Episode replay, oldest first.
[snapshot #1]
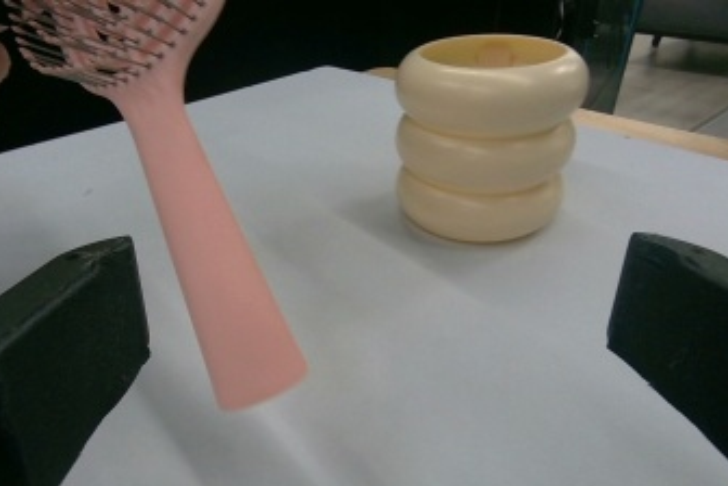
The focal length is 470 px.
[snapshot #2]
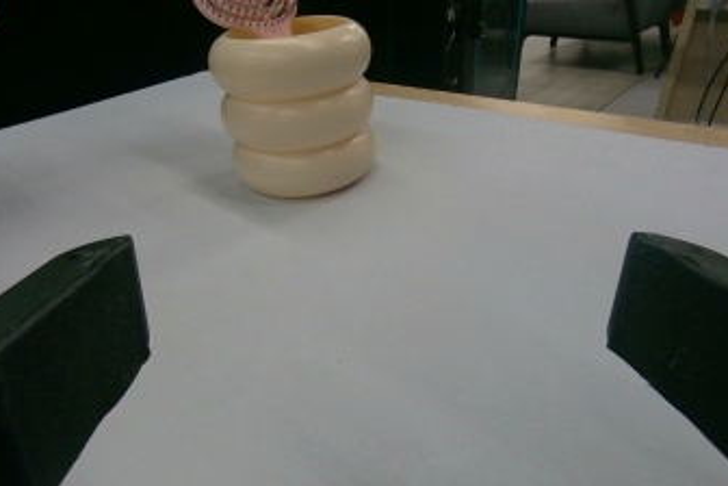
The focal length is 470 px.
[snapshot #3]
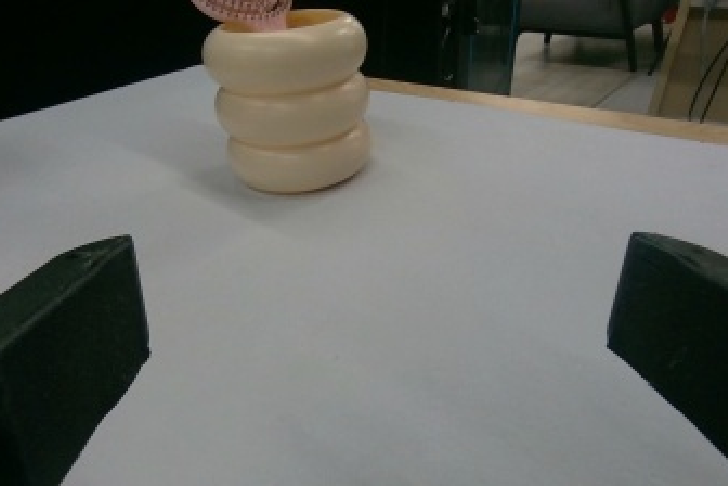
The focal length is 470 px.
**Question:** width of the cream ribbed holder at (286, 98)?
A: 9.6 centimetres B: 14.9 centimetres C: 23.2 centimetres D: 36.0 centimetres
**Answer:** A

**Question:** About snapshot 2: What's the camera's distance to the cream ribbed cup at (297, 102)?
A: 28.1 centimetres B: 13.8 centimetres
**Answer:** A

